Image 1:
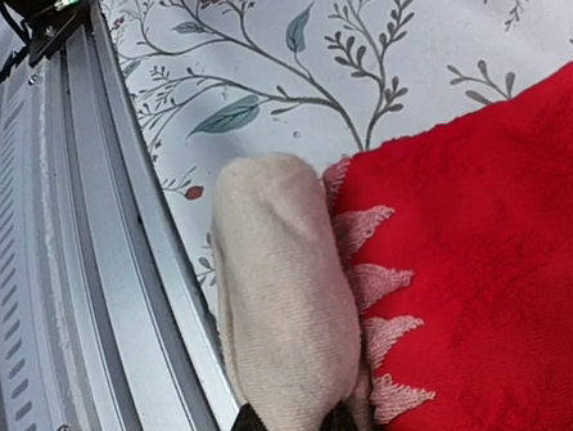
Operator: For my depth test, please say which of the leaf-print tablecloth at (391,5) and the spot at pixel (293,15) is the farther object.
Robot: It's the spot at pixel (293,15).
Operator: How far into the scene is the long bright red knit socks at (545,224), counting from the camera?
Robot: Estimated at 7.9 centimeters.
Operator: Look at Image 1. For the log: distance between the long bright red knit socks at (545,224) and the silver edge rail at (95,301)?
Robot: Around 15.9 centimeters.
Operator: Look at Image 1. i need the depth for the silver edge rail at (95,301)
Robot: 16.4 centimeters, roughly.
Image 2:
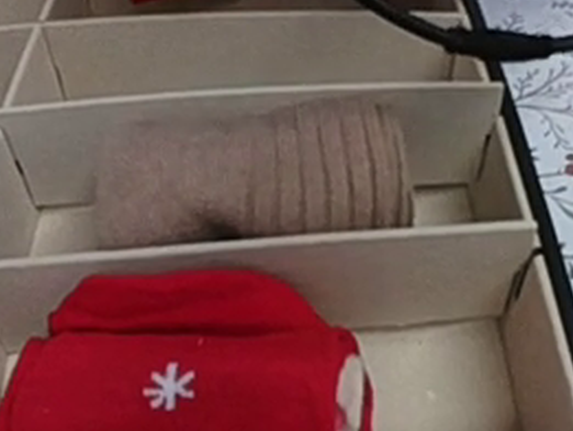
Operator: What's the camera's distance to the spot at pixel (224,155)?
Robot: Roughly 20.1 centimeters.
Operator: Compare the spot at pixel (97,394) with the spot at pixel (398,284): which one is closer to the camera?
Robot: It's the spot at pixel (97,394).
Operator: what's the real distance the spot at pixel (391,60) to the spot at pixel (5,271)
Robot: Roughly 16.2 centimeters in a straight line.
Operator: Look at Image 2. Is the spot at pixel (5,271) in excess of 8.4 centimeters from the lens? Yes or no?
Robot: Yes
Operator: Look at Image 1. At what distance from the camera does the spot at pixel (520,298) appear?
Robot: Looks like 7.6 centimeters.
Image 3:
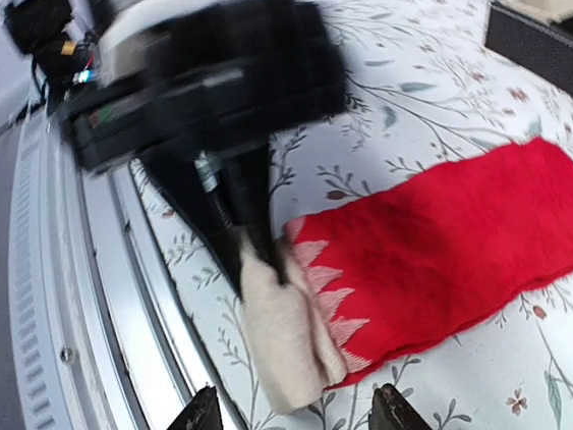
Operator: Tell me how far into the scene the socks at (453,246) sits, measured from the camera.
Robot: Depth: 14.7 centimeters.
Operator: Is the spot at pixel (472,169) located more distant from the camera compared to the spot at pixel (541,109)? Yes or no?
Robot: No
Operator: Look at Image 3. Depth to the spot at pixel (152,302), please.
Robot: That's 17.6 centimeters.
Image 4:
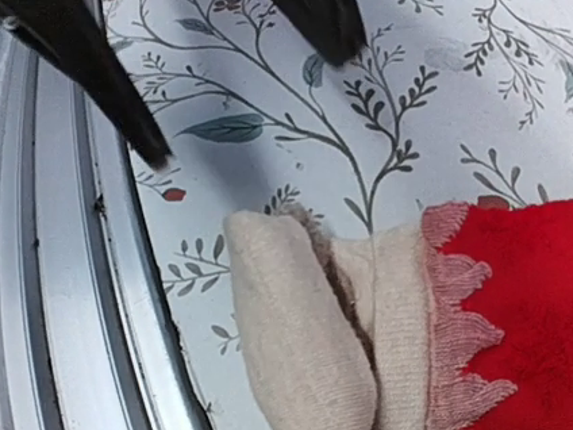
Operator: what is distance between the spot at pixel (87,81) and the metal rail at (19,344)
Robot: Best guess: 10.1 centimeters.
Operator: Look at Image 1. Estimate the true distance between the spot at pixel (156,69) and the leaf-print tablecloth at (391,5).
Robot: Best guess: 12.2 centimeters.
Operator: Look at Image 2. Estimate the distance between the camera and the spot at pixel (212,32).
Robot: It's roughly 27.4 centimeters from the lens.
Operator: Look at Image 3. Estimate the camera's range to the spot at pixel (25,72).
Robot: Looks like 48.7 centimeters.
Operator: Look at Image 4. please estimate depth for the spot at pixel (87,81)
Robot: 7.7 centimeters from the camera.
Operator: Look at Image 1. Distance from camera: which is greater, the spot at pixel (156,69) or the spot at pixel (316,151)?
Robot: The spot at pixel (156,69) is the farther one.
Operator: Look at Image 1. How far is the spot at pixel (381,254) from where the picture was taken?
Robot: It's roughly 9.6 centimeters from the lens.
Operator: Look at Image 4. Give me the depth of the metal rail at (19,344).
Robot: Roughly 13.2 centimeters.
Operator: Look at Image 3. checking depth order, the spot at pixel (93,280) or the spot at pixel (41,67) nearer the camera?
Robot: The nearer one is the spot at pixel (93,280).
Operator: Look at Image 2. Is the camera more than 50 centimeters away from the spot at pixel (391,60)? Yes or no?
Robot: No
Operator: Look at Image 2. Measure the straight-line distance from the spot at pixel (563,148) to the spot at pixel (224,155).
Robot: 15.8 centimeters
